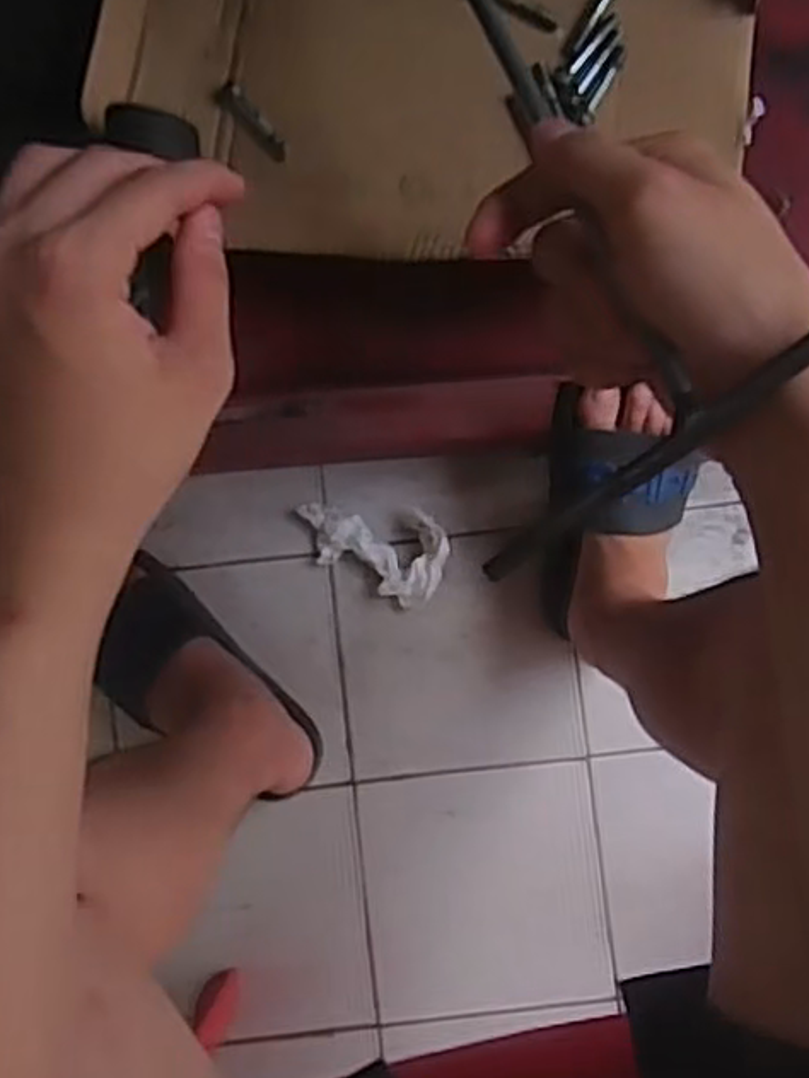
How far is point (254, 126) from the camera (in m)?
0.446
